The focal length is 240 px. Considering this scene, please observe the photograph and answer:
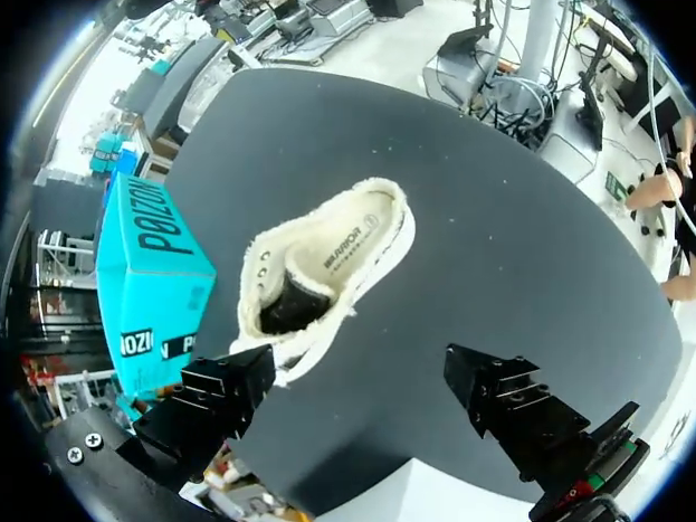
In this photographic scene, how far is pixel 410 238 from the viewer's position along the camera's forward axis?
22.6cm

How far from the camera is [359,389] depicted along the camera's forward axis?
239mm

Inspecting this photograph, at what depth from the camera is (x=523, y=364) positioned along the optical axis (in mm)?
64

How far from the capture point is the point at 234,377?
0.065 m

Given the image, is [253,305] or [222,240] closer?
[253,305]

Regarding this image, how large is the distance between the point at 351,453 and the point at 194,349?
0.327m

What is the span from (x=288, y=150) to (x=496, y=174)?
0.892 feet

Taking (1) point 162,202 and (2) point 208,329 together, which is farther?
(1) point 162,202

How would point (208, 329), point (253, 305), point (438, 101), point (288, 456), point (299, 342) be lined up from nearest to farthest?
point (299, 342) < point (253, 305) < point (288, 456) < point (208, 329) < point (438, 101)

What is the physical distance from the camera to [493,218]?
20.4cm

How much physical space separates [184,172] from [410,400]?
2.009ft

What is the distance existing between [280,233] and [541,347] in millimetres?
276

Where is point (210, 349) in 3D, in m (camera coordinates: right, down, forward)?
(-0.237, 0.148, 0.335)

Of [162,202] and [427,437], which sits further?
[162,202]

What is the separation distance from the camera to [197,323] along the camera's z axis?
13.34 inches

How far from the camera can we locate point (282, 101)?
0.332 m

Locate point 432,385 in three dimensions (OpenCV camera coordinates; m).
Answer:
(0.087, 0.129, 0.210)

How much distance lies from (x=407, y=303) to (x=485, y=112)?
98.5 cm

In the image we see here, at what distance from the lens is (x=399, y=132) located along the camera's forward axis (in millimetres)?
249

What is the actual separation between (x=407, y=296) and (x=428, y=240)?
0.060 meters

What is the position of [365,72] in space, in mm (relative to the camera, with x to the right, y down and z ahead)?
(95, -1177, 1121)

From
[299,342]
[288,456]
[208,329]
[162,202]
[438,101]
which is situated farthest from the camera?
[438,101]

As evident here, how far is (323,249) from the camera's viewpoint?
0.772ft
